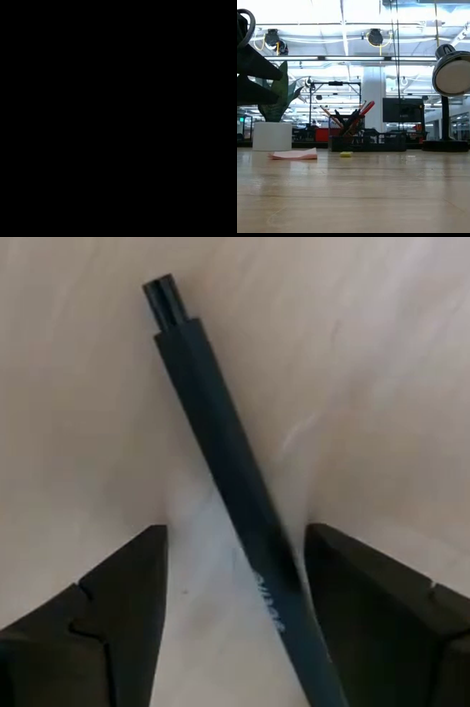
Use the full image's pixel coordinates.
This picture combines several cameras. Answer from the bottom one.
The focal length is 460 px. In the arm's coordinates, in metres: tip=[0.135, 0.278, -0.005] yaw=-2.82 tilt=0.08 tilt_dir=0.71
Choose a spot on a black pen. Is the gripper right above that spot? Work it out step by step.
Black pen: at (225, 477)
Spot straight below the gripper: (236, 543)
Gap right in the image ~ -0.003 m
Gap up in the image ~ 0.018 m
Image right, in the arm's axes = (cos(yaw), sin(yaw)) = (cos(-2.82), sin(-2.82)) = (-0.949, -0.316)
Image up, in the arm's axes = (-sin(yaw), cos(yaw)) = (0.316, -0.949)
Move = gap right * image right + gap up * image up = -0.003 * (-0.949, -0.316) + 0.018 * (0.316, -0.949) = (0.009, -0.016) m
Target = tip + move = (0.135, 0.278) + (0.009, -0.016) = (0.144, 0.262) m
Distance to move = sqrt(0.009**2 + (-0.016)**2) = 0.018 m
Lined up (within 0.02 m)? 0.018 < 0.02, so yes
